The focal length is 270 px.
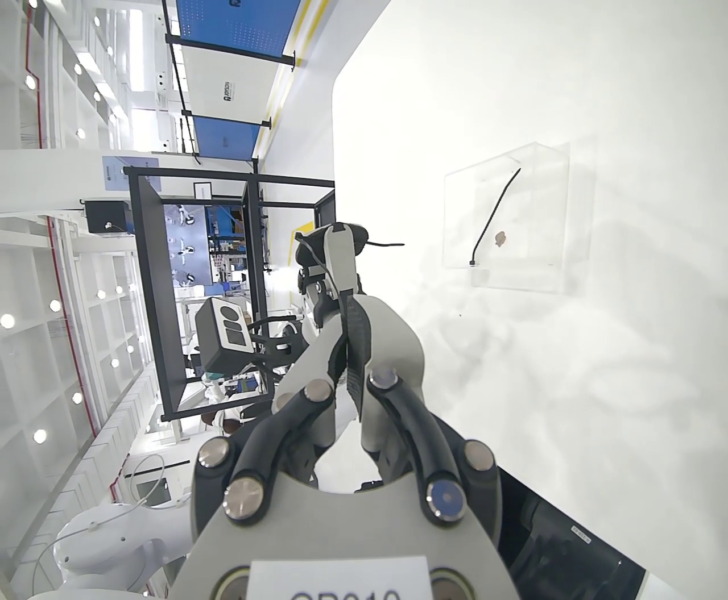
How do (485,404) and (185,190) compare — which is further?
(185,190)

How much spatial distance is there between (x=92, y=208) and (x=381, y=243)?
4.790 m

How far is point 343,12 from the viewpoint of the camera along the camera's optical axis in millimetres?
1779

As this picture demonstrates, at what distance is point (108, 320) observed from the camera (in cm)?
405.0

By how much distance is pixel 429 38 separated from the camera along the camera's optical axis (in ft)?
1.052

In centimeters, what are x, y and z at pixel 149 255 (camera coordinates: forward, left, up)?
(85.2, 67.6, 15.1)

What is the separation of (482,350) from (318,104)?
2.671 metres

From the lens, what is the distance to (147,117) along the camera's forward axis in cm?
418.5

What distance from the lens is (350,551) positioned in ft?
0.165

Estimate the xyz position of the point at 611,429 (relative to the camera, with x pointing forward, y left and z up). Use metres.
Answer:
(0.196, -0.190, -0.096)

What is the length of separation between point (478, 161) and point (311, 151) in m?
2.631

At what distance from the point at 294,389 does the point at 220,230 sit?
4.892 meters

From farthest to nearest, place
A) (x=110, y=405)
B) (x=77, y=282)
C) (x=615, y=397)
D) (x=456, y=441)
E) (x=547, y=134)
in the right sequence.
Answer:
(x=110, y=405)
(x=77, y=282)
(x=547, y=134)
(x=615, y=397)
(x=456, y=441)

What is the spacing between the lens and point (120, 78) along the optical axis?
3.919m

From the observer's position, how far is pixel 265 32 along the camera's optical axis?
230.2cm

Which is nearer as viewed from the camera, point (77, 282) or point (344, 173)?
point (344, 173)

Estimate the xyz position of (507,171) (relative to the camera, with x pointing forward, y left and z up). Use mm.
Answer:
(254, -142, 126)

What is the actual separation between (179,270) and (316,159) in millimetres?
3136

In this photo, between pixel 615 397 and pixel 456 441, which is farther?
pixel 615 397

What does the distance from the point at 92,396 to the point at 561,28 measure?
16.794 ft

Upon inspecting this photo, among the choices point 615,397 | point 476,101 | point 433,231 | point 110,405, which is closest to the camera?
point 615,397

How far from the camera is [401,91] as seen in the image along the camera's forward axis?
38.6cm

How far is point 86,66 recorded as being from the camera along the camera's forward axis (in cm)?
337.5
